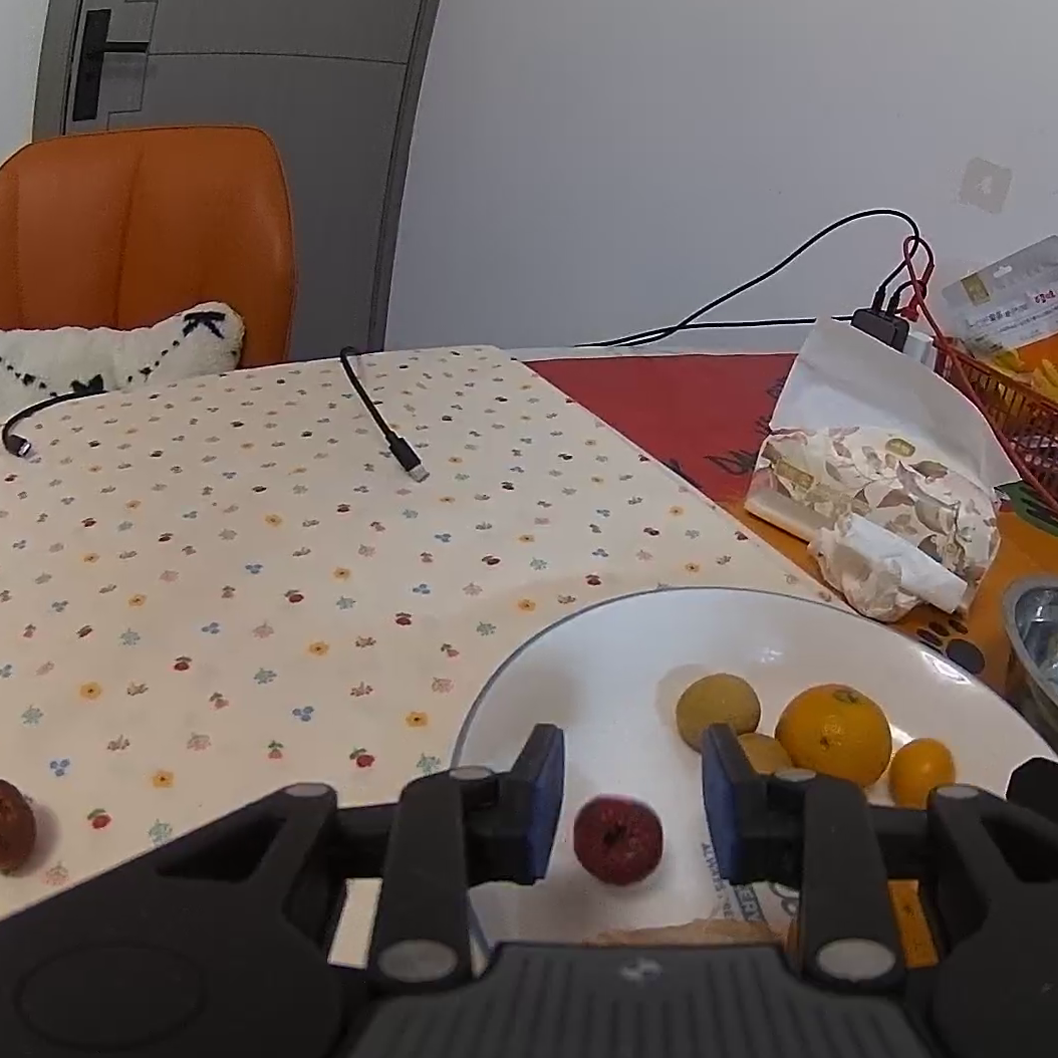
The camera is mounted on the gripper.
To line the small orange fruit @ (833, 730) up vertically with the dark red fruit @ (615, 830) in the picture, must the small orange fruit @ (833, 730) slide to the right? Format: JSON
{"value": "no"}
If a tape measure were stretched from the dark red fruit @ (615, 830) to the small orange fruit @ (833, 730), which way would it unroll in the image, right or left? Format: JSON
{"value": "right"}
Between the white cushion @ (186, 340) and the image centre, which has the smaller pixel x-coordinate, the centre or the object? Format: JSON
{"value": "the object"}
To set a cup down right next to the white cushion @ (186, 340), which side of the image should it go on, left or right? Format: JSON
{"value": "left"}
